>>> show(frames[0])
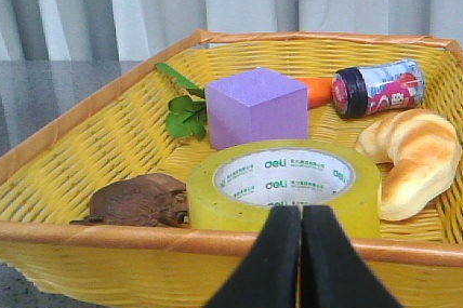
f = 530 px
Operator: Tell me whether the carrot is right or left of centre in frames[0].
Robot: right
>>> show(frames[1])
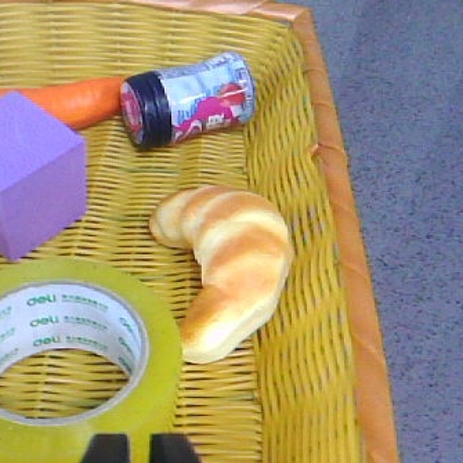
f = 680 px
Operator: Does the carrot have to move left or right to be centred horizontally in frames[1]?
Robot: right
